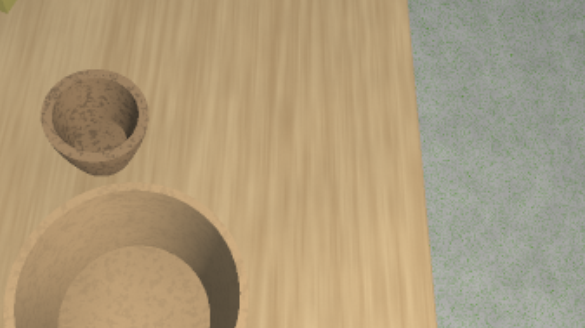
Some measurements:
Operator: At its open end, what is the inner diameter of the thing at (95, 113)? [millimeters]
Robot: 37
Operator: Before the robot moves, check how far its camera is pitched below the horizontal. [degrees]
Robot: 64
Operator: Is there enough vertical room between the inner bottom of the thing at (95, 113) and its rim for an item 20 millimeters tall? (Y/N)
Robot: Y.
